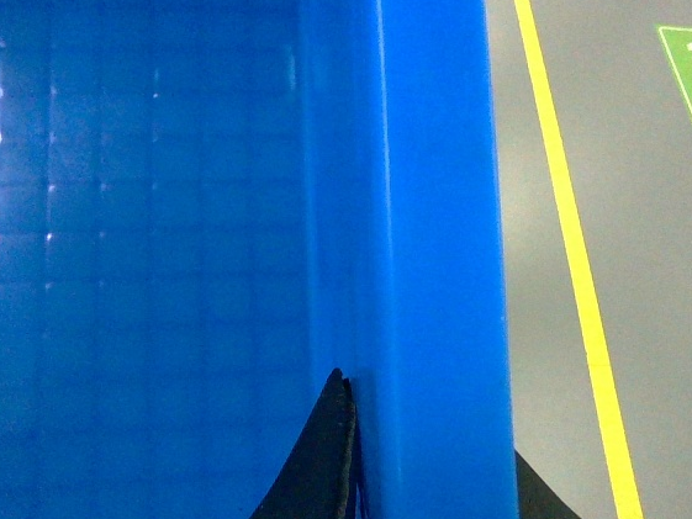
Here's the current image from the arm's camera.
the spot at pixel (470, 190) distance from viewpoint:
2.6 inches
measured depth of the spot at pixel (305, 517):
2.3 inches
more remote of the spot at pixel (242, 392) and the spot at pixel (378, 5):
the spot at pixel (242, 392)
spatial distance the spot at pixel (242, 392) to the spot at pixel (470, 190):
7.0 inches
the spot at pixel (276, 122) depth value:
8.9 inches
spatial distance the spot at pixel (67, 470) to the spot at pixel (276, 122):
6.8 inches
the spot at pixel (471, 319) distance to camera:
2.5 inches
